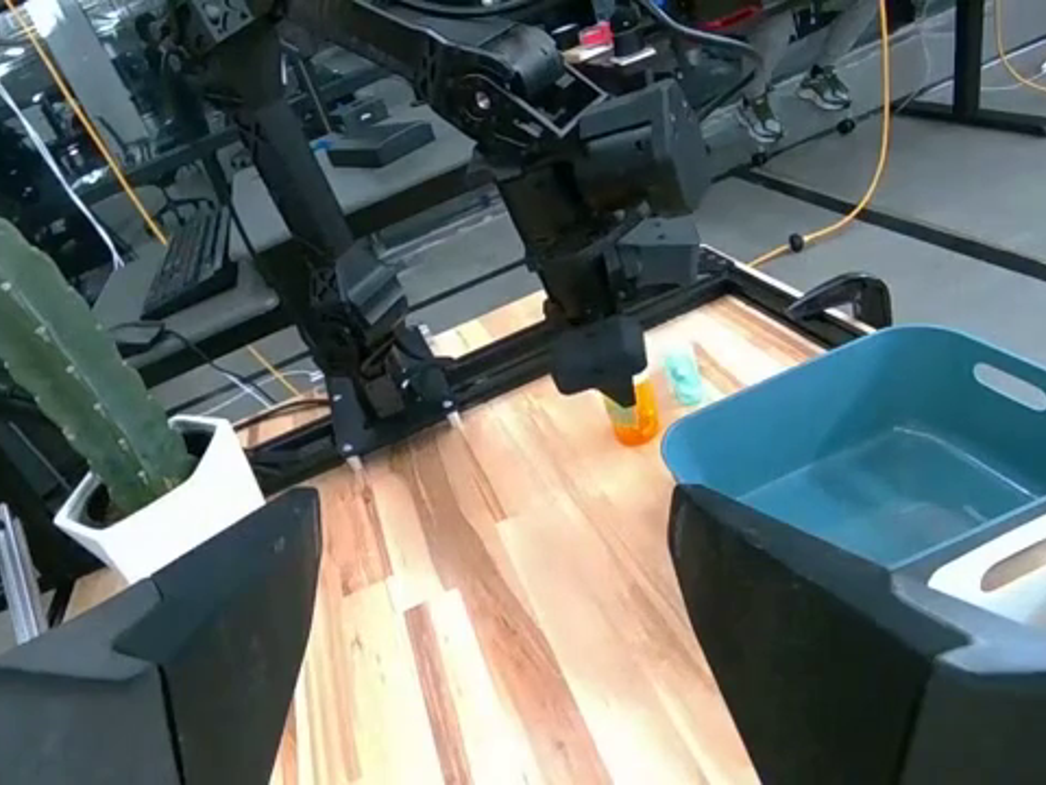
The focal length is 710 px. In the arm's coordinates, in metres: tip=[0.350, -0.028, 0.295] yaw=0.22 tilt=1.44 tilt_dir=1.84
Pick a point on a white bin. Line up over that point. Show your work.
White bin: at (1040, 576)
Spot straight below the gripper: below the picture
Gap right in the picture ~ 0.202 m
Gap up in the picture ~ 0.163 m
Picture right, in the arm's axes = (cos(yaw), sin(yaw)) = (cos(0.22), sin(0.22)) = (0.976, 0.218)
Picture up, in the arm's axes = (-sin(yaw), cos(yaw)) = (-0.218, 0.976)
Move = gap right * picture right + gap up * picture up = 0.202 * (0.976, 0.218) + 0.163 * (-0.218, 0.976) = (0.162, 0.203) m
New position = tip + move = (0.350, -0.028) + (0.162, 0.203) = (0.512, 0.175) m
Length of the move = sqrt(0.162**2 + 0.203**2) = 0.260 m
Lined up to begin with (within 0.02 m)? 0.260 >= 0.02, so no
